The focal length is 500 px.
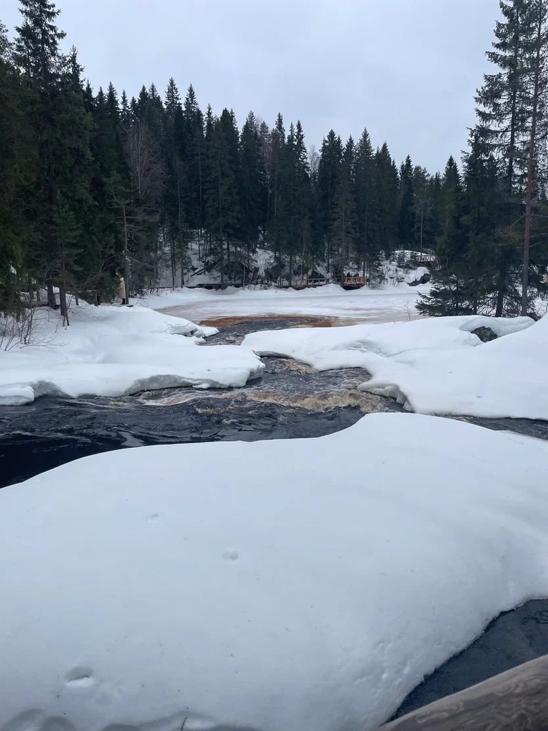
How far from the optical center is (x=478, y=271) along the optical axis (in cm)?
2095

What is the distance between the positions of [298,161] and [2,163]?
40.3 metres

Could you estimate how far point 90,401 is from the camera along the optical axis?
32.0 ft

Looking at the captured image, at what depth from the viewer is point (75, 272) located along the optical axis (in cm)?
1861

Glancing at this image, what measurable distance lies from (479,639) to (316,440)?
3355 millimetres

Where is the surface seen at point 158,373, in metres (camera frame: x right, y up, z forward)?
(-2.56, -0.18, 10.95)

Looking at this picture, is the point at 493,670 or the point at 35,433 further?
the point at 35,433

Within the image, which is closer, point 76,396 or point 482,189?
point 76,396

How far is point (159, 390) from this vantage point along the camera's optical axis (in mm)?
10609

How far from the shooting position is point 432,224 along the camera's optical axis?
62625 mm

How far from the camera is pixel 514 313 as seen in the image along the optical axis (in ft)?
68.8

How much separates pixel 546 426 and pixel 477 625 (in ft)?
17.2

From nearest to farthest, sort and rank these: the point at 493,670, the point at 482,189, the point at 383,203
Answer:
the point at 493,670
the point at 482,189
the point at 383,203

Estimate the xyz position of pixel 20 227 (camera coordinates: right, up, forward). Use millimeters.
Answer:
(-7815, 4253, 15281)

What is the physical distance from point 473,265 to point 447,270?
1317 millimetres

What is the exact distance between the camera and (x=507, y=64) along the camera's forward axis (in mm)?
19578

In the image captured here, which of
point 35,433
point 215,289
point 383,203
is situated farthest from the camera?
point 383,203

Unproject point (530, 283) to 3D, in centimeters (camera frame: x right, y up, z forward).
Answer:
(1054, 336, 2034)

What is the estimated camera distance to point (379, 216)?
51719 mm

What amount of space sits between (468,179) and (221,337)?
12946 mm

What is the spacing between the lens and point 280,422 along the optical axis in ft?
28.4

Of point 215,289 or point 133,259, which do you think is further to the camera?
point 215,289

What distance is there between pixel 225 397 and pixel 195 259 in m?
40.7
